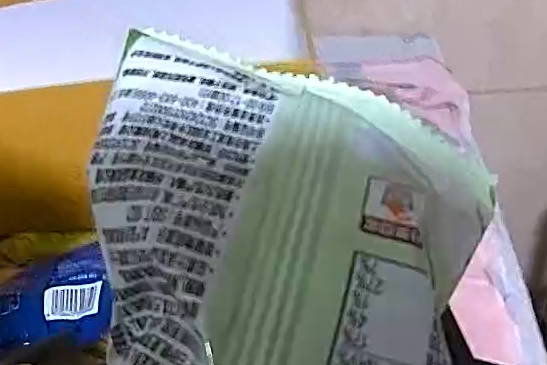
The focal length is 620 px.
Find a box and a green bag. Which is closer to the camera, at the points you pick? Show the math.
Box: pixel (105, 47), depth: about 53.7 cm
Green bag: pixel (295, 337), depth: about 8.7 cm
Depths: 8.7 < 53.7
Closer: green bag
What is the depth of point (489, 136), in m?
0.70
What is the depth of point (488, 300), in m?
0.32
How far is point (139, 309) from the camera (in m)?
0.09
